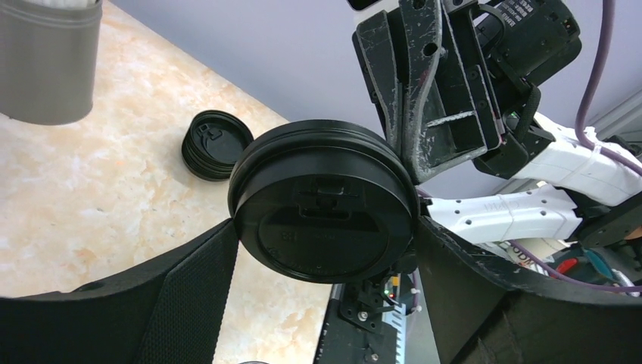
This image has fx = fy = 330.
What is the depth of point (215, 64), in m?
0.704
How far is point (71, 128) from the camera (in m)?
0.413
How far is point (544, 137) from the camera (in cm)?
30.4
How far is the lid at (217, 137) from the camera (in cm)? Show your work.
True size ≈ 10.3 cm
Opposite edges: (194, 174), (232, 115)
Apparent size = √((232 - 194)² + (174 - 115)²) = 70 px
Distance = focal length · true size / apparent size = 330 · 10.3 / 70 = 48.6 cm
